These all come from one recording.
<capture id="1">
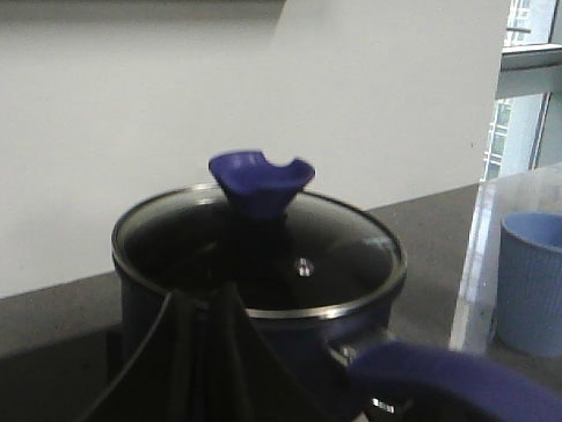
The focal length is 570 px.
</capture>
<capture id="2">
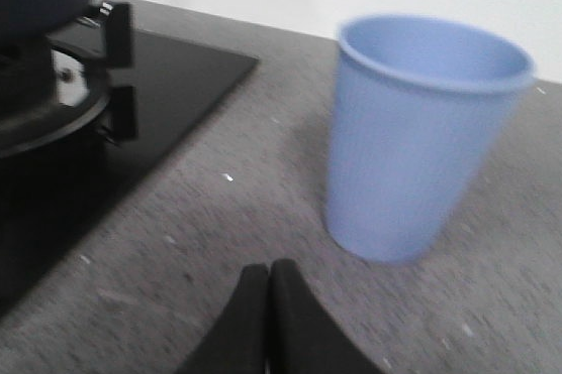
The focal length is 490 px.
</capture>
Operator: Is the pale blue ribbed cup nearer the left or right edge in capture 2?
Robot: Right.
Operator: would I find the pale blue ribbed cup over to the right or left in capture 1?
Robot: Right.
